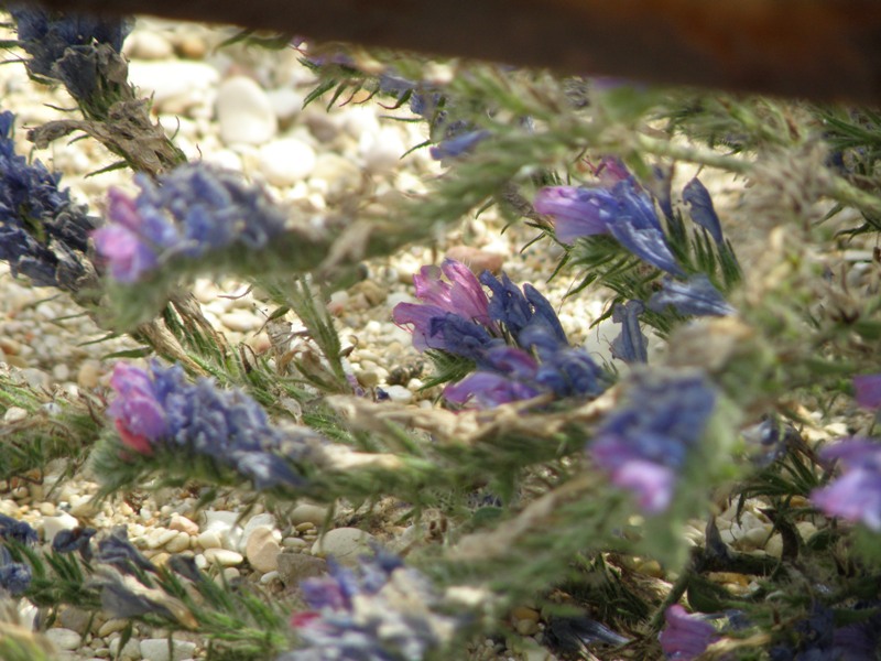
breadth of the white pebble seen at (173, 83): 1.8 centimeters.
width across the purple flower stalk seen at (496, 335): 2.9 centimeters.
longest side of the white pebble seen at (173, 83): 3.0 centimeters.
